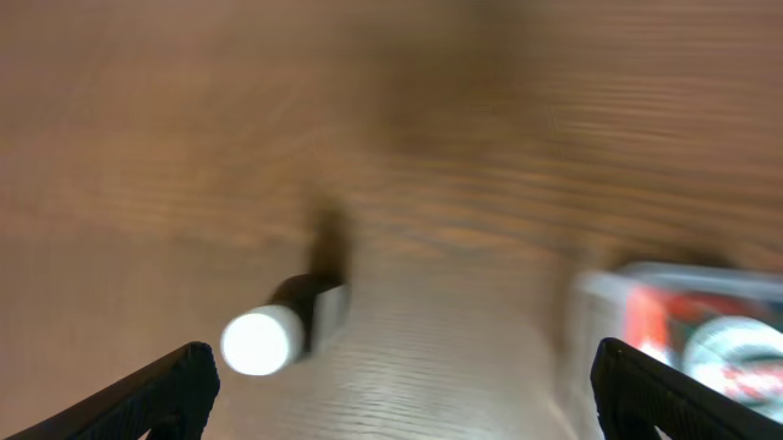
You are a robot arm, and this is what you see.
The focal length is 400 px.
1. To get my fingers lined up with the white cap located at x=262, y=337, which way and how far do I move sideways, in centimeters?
5.9 to the left
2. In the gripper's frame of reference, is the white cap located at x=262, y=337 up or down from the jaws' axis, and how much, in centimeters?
5.6 down
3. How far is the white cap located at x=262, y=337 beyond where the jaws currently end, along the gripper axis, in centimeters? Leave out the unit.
6.8
